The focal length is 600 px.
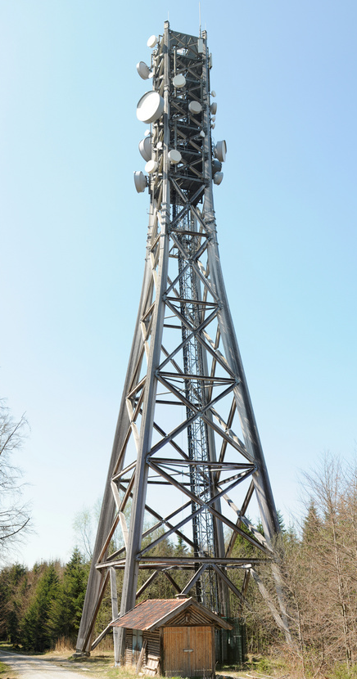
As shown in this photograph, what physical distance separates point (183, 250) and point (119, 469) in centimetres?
726

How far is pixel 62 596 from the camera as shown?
3311cm

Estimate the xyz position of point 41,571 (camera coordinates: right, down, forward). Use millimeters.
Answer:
(-12210, 20672, 53712)

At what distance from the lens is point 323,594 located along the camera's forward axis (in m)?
14.6

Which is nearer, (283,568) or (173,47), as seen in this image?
(283,568)

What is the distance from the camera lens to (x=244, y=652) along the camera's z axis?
17.7 meters

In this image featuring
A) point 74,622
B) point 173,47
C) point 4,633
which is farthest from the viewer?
point 4,633

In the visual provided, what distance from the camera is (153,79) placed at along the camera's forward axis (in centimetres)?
2222

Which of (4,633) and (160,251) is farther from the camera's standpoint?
(4,633)

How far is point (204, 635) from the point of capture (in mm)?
13983

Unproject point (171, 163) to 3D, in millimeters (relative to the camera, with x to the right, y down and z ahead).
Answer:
(-232, -5987, 20629)

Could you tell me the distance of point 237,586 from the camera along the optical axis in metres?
26.7

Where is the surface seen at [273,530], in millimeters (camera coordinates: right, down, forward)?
(2533, 5115, 16064)

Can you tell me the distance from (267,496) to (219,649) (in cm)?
509

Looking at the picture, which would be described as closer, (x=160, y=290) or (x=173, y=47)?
(x=160, y=290)

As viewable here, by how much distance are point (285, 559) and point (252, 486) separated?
2.27 meters

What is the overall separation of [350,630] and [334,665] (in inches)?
37.7

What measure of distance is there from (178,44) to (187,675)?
66.6ft

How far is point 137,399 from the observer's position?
63.3ft

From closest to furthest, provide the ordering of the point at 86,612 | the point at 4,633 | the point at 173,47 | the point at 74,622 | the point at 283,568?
the point at 283,568 → the point at 86,612 → the point at 173,47 → the point at 74,622 → the point at 4,633

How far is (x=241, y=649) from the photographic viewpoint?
57.8 ft

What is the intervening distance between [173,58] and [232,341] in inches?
426

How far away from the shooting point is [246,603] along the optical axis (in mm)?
15638
